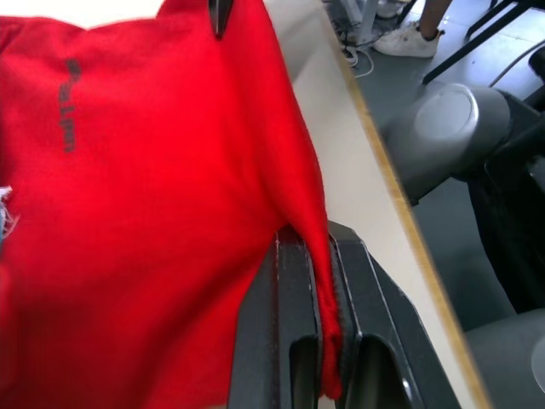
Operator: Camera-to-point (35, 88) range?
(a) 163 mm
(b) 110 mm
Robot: a
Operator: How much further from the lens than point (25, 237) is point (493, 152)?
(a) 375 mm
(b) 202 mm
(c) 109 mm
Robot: b
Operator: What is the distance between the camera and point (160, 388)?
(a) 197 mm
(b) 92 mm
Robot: b
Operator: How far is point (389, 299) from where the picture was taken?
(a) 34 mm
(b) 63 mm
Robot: b
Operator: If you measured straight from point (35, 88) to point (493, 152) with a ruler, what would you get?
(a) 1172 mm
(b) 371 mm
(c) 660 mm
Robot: b
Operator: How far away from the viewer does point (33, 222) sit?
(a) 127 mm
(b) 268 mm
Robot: a
